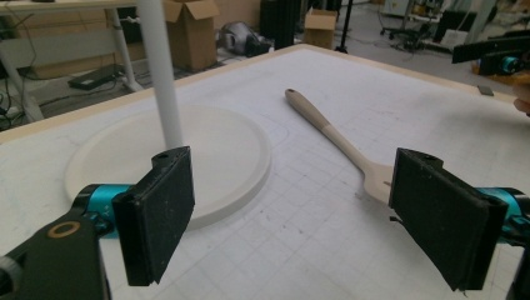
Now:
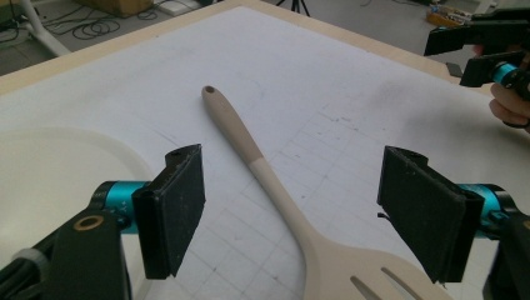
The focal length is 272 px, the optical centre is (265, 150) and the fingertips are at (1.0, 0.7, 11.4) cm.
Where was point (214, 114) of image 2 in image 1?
[294, 104]
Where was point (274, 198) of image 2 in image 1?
[341, 146]
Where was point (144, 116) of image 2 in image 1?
[247, 105]
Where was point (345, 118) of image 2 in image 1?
[389, 112]
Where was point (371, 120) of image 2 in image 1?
[410, 114]
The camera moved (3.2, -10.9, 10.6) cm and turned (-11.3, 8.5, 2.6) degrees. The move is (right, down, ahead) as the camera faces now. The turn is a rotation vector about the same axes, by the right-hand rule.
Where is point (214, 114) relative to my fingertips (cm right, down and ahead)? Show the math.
Match in image 1: (294, 104)
Lens distortion: small
Corrected for the turn = (294, 104) rotated by (11.3, -8.5, -2.6) degrees = (250, 46)
Disparity in y = 46 - 114 = -68 px
Pixels from centre = 46 - 150 = -104 px
Depth = (focal length * move down - pixels from centre * move ahead) / disparity = (272 * (-10.9) - (-104) * 10.6) / (-68) = (-2964.8 - (-1102.4)) / (-68) = -1862.4 / (-68) = 27.4 cm
Right of the camera = (x - centre x) * depth / focal length = (214 - 265) * 27.4 / 272 = -5.1 cm
Down from the camera = (y - centre y) * depth / focal length = (114 - 150) * 27.4 / 272 = -3.6 cm
Offset = (right, down, depth) - fingertips = (-5.1, -3.6, 27.4) - (1.0, 0.7, 11.4) = (-6.1, -4.3, 16.0) cm
Between the fingers? no
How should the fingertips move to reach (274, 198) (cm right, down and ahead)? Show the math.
Match in image 1: (341, 146)
Lens distortion: small
Corrected for the turn = (341, 146) rotated by (11.3, -8.5, -2.6) degrees = (299, 90)
Disparity in y = 90 - 198 = -108 px
Pixels from centre = 90 - 150 = -60 px
Depth = (focal length * move down - pixels from centre * move ahead) / disparity = (272 * (-10.9) - (-60) * 10.6) / (-108) = (-2964.8 - (-636)) / (-108) = -2328.8 / (-108) = 21.6 cm
Right of the camera = (x - centre x) * depth / focal length = (274 - 265) * 21.6 / 272 = 0.7 cm
Down from the camera = (y - centre y) * depth / focal length = (198 - 150) * 21.6 / 272 = 3.8 cm
Offset = (right, down, depth) - fingertips = (0.7, 3.8, 21.6) - (1.0, 0.7, 11.4) = (-0.3, 3.1, 10.2) cm
Between the fingers? no
